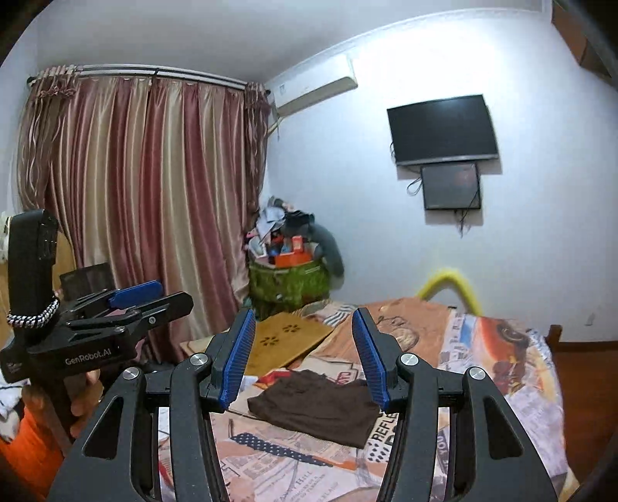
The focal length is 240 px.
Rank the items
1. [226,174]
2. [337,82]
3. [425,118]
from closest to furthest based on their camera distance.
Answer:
[425,118] < [337,82] < [226,174]

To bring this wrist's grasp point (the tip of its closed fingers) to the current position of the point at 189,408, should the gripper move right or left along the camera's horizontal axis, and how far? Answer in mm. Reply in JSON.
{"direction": "left", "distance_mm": 32}

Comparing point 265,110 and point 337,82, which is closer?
point 337,82

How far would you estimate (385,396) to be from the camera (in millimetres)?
64

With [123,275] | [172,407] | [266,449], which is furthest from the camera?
[123,275]

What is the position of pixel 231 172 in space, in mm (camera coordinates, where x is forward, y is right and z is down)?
(2066, -647, -788)

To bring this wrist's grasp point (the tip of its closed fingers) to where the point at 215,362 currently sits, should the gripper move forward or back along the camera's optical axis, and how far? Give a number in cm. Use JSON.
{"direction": "back", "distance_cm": 5.7}

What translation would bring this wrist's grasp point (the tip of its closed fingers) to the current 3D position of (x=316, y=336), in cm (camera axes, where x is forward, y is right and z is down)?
(83.1, 6.5, 29.9)

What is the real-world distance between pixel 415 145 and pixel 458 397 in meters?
1.659

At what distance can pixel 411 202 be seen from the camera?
150.8 cm

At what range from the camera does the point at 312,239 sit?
188.9cm

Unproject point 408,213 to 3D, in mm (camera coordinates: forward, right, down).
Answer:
(1545, 761, -303)

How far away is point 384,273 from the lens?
174.6 cm

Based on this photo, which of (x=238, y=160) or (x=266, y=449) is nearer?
(x=266, y=449)

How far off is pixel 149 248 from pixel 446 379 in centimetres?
186.3

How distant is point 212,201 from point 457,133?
76.28 inches

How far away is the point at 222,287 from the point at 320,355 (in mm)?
1313

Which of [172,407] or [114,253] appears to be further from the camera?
[114,253]

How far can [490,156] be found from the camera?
3.307 feet

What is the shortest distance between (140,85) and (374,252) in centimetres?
241.2

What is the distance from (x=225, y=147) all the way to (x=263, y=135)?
44.1cm

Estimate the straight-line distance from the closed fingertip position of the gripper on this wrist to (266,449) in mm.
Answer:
367

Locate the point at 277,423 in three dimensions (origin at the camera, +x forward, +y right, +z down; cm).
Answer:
(40.6, -4.9, 34.7)

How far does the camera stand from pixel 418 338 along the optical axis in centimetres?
71.5

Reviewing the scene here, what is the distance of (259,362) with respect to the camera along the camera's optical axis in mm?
798

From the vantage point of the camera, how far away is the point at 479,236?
1225 mm

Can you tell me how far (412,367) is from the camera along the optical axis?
69 mm
